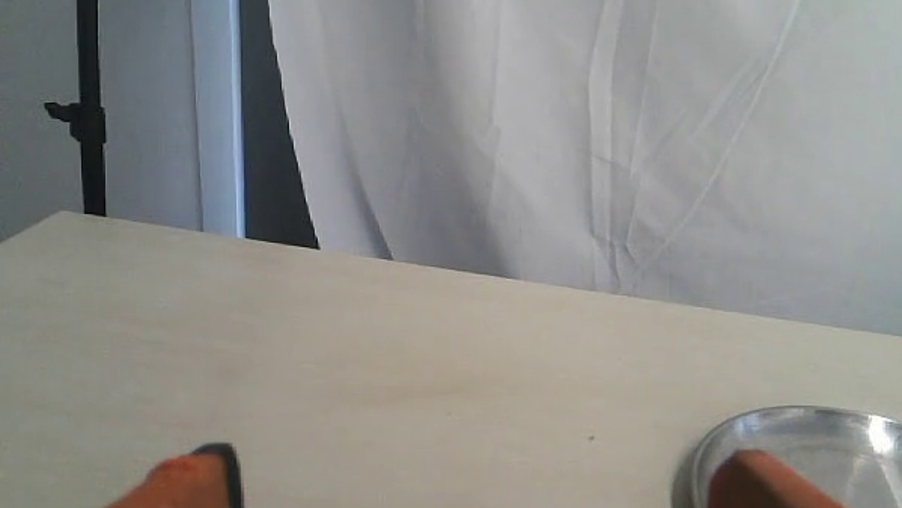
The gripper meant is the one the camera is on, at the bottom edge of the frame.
### Estimate how far the plate at 895,471 sits to the left or right of the gripper tips. In centimetres, please.
Roughly 25.9 cm right for the plate at 895,471.

### Estimate how much forward motion is left before the fingertips come level with the plate at 895,471. In centimetres, please.
The plate at 895,471: 30.1 cm.

